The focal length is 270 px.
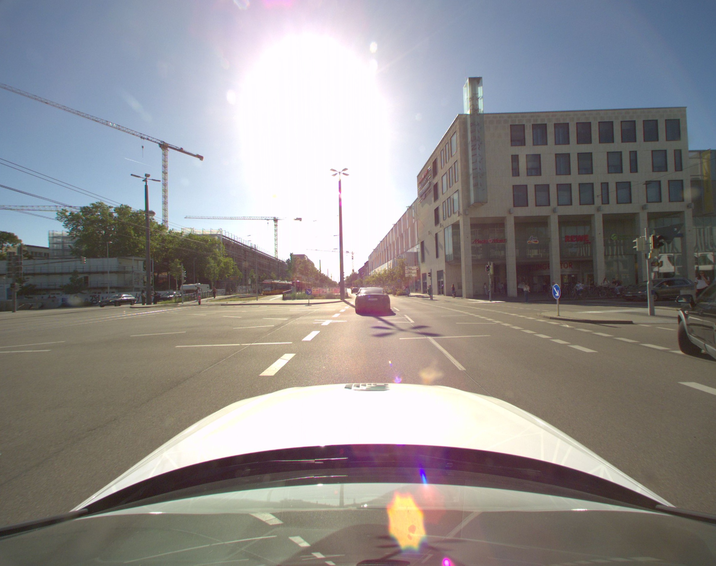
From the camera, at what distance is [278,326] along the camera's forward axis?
10.2m

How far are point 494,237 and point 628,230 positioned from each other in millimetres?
17072

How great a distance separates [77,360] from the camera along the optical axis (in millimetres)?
5709

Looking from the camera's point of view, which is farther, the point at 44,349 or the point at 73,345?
the point at 73,345

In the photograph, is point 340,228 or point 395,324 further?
point 340,228

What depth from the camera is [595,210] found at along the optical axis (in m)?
30.6

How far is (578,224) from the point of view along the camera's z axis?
111 feet

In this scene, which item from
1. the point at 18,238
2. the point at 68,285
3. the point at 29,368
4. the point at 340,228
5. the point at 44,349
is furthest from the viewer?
the point at 18,238

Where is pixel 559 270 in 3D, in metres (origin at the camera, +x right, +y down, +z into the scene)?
(22.36, -1.24, 30.49)

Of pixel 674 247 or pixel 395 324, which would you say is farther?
pixel 674 247

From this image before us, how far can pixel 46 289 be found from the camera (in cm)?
4875

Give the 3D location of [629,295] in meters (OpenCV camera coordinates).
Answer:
(19.55, 1.03, 19.63)

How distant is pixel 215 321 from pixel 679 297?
14.7 metres

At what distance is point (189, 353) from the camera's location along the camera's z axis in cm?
612

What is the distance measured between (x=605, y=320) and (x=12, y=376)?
1565cm

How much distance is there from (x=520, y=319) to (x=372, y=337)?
6.64 metres

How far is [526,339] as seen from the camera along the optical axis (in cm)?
709

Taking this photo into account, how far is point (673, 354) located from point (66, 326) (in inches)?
804

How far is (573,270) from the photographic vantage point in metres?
35.9

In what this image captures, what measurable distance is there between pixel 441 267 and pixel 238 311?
92.1 ft

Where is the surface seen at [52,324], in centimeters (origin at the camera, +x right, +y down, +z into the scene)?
(-1464, 202, 1262)

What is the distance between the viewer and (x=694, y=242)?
33.9 metres

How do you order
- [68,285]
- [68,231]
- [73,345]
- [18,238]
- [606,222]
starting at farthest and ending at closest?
[18,238]
[68,231]
[68,285]
[606,222]
[73,345]
